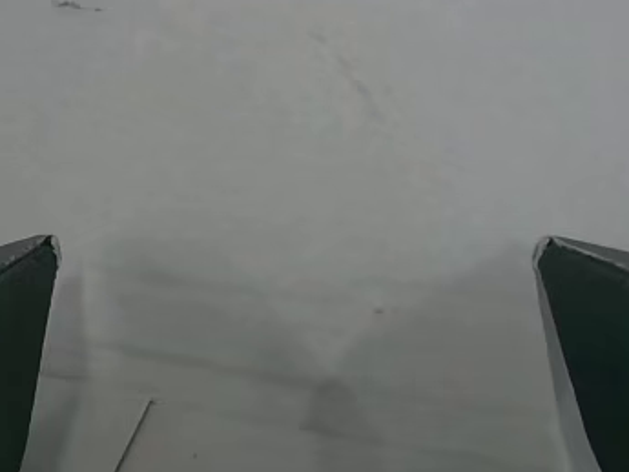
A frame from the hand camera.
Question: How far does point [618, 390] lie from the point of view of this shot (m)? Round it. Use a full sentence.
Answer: Seen from the camera, point [618, 390] lies at a depth of 0.08 m.

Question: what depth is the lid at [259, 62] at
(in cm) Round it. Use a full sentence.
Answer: The distance between the lens and the lid at [259, 62] is 13 cm.

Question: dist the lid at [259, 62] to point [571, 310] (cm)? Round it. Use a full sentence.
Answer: The Euclidean distance from the lid at [259, 62] to point [571, 310] measures 7 cm.

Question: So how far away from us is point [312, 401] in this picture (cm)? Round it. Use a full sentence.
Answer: Point [312, 401] sits 11 cm from the camera.

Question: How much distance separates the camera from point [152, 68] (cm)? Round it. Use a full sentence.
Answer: The estimated depth of point [152, 68] from the camera is 13 cm.

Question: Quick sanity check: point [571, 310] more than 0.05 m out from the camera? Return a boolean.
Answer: True

